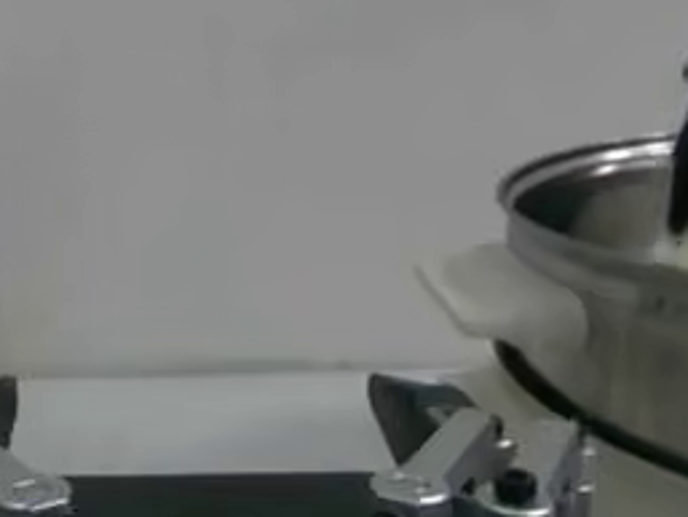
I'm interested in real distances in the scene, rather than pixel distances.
The spot at pixel (518, 105) and the spot at pixel (188, 373) are 346 millimetres apart.
Ranking the spot at pixel (180, 328) and the spot at pixel (675, 494) by depth, the farther comes out as the spot at pixel (180, 328).
The depth of the spot at pixel (518, 105) is 717 millimetres.
Seen from the camera, the spot at pixel (188, 373) lies at a depth of 760 millimetres.
The direct distance between the spot at pixel (675, 494) and the spot at pixel (675, 87) works out to 461 millimetres.
The camera is separated from the spot at pixel (180, 400) by 711 millimetres.
As the crow flies, the spot at pixel (493, 33) to the spot at pixel (180, 328) is 346 millimetres.
